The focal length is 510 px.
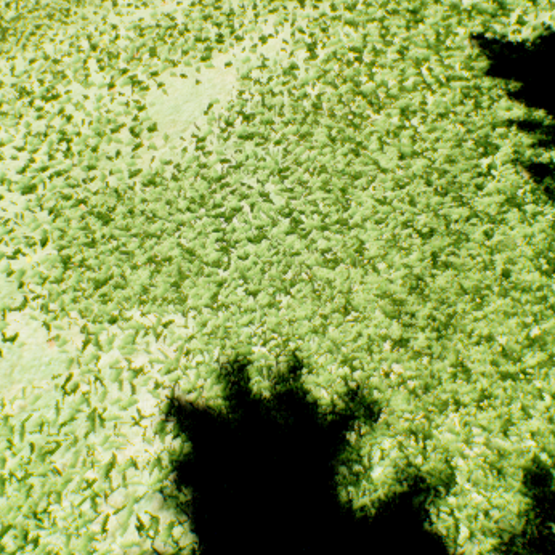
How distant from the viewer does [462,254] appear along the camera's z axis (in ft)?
12.2

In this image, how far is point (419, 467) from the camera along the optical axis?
9.91 feet

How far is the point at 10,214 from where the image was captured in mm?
4795

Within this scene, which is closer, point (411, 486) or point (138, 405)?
point (411, 486)

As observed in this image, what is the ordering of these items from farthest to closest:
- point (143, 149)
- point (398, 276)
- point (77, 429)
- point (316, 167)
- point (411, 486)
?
point (143, 149) → point (316, 167) → point (398, 276) → point (77, 429) → point (411, 486)

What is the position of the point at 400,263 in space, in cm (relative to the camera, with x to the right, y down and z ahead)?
(88, -12, 378)

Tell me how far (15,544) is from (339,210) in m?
3.04

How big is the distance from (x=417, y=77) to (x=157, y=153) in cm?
271

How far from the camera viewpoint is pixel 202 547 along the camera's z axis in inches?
113

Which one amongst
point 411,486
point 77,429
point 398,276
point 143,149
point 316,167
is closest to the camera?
point 411,486

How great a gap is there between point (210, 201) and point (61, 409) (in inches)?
77.7

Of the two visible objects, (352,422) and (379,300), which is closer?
(352,422)

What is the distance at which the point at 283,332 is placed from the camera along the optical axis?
354 centimetres

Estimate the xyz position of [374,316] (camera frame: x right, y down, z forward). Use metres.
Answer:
(0.64, 0.24, 3.52)

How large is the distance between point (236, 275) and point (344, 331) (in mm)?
901

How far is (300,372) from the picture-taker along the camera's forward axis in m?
3.37

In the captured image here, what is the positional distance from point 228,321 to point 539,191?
256 centimetres

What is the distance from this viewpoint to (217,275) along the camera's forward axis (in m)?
3.92

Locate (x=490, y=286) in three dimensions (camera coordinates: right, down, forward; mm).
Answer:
(1415, 34, 3565)

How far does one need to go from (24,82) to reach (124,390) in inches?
204

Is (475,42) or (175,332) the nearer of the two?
(175,332)

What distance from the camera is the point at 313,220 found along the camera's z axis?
4083mm

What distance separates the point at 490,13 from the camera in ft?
18.2
